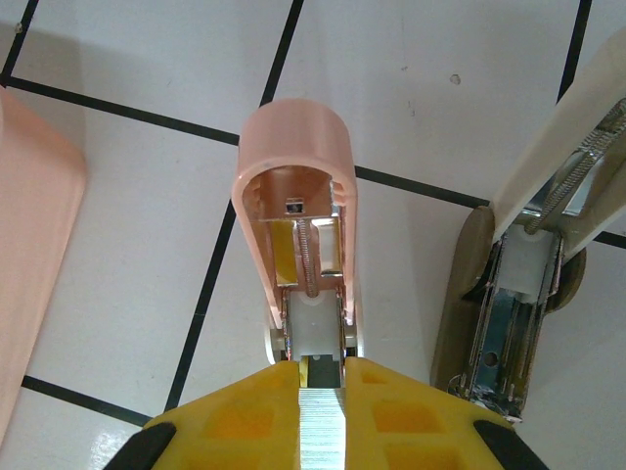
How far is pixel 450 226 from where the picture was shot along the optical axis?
0.129 meters

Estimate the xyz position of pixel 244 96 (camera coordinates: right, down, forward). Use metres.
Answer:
(-0.025, -0.051, 0.139)

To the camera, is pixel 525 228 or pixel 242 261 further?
pixel 242 261

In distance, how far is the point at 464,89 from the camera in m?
0.135

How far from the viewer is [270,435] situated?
0.060m

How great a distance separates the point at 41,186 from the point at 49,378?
2.63 inches

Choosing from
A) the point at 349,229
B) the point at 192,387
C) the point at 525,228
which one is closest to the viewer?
the point at 349,229

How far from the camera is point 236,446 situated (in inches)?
2.27

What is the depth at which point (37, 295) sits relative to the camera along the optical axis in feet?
0.407

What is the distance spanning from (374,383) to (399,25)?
0.124 m

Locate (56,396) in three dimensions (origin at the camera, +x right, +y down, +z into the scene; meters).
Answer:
(-0.087, 0.053, 0.130)

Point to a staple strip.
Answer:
(322, 431)

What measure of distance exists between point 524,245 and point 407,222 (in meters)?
0.037

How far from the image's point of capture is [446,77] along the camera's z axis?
136 millimetres

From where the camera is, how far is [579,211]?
9.7 centimetres

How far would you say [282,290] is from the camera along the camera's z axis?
0.097 metres

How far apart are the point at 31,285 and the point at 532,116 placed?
0.174 m

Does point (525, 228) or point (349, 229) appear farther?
point (525, 228)
